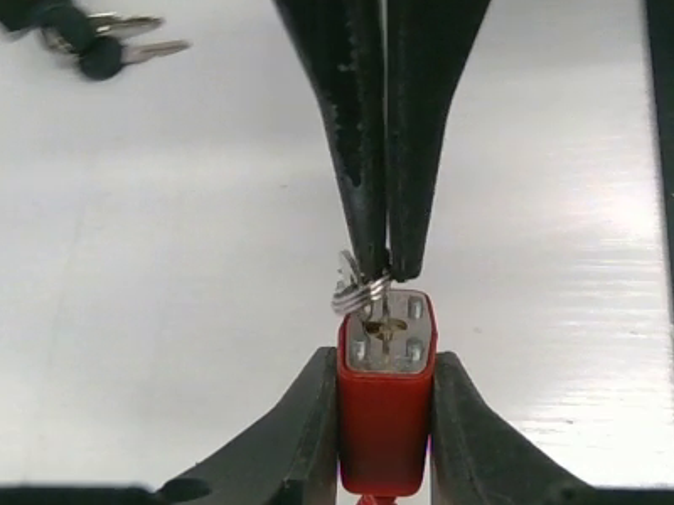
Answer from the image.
the point at (x=391, y=96) depth = 9.2 cm
the point at (x=393, y=216) depth = 10.8 cm
the point at (x=9, y=261) depth = 29.4 cm
the point at (x=590, y=310) depth = 22.4 cm
the point at (x=22, y=418) depth = 26.4 cm
